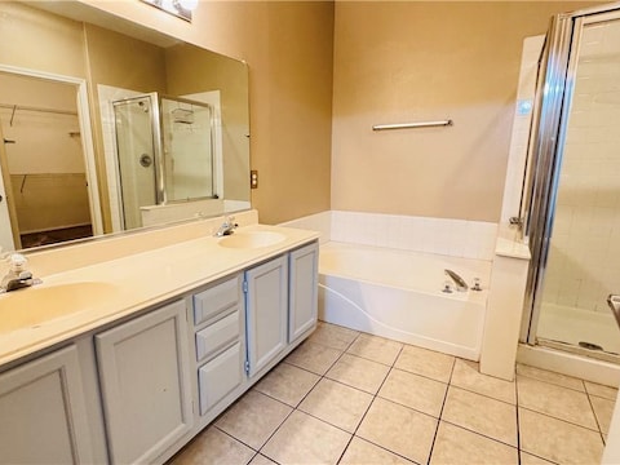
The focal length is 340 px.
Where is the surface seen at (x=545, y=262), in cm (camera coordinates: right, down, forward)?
(138, 18, 216)

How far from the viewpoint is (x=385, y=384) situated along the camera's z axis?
1.95 m

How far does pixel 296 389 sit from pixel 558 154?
1.95m

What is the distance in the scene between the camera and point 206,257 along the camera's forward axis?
1.57 meters

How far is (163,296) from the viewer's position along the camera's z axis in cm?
113

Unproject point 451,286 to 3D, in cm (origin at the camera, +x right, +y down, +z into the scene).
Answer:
(94, 36, 240)

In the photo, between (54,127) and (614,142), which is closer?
(54,127)

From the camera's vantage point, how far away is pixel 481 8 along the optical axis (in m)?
2.62

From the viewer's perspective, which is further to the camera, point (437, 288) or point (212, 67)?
point (437, 288)

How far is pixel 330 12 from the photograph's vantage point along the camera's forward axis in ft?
9.98

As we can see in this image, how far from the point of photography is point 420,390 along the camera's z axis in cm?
191

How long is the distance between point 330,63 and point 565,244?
2.40 meters

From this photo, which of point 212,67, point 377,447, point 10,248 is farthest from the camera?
point 212,67

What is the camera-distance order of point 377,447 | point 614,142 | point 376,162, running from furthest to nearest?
1. point 376,162
2. point 614,142
3. point 377,447

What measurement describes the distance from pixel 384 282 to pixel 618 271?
159cm

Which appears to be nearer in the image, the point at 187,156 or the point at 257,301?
the point at 257,301

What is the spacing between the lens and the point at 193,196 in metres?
2.00

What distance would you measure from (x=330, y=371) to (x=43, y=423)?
1483mm

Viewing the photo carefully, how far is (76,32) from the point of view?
4.33ft

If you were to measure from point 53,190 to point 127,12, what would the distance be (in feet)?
2.92

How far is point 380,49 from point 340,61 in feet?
1.21

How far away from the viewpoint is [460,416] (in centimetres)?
173

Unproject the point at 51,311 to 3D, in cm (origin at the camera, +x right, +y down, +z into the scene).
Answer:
(-94, 29, 115)
